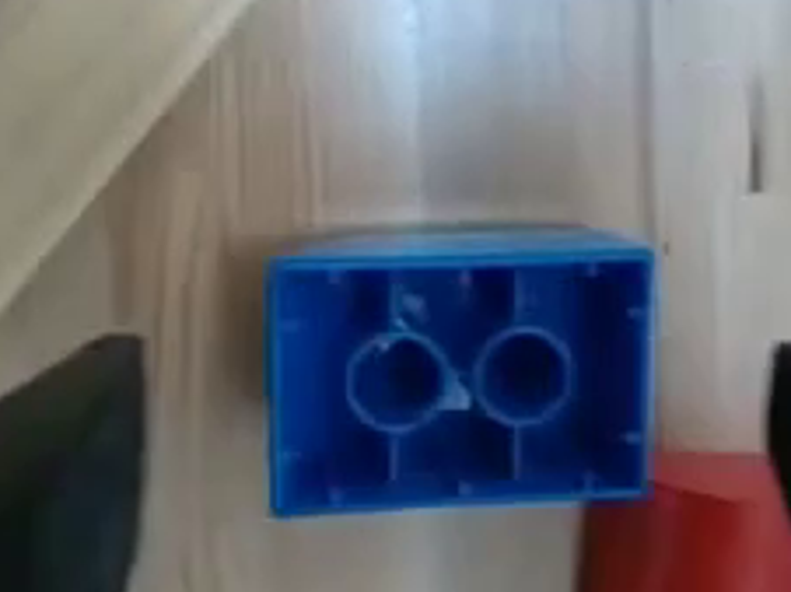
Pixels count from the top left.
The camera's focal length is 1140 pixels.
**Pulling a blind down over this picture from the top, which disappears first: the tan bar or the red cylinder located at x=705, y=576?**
The tan bar.

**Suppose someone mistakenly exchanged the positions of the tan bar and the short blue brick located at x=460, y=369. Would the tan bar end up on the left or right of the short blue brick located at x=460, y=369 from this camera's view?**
Right.

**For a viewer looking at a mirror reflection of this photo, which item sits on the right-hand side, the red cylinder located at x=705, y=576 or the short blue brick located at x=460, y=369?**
The short blue brick.

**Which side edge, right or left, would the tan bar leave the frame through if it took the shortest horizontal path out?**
Left.

